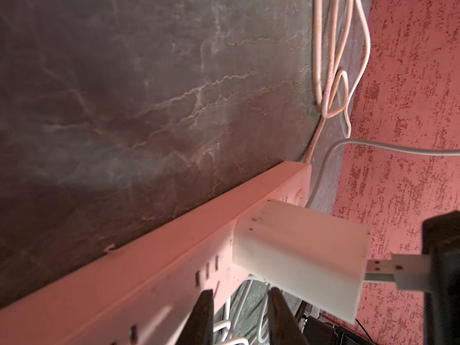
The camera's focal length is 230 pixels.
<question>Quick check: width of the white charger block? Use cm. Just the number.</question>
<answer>5.7</answer>
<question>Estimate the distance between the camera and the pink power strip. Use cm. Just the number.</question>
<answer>7.3</answer>
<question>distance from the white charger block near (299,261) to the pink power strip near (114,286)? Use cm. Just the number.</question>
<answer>6.9</answer>
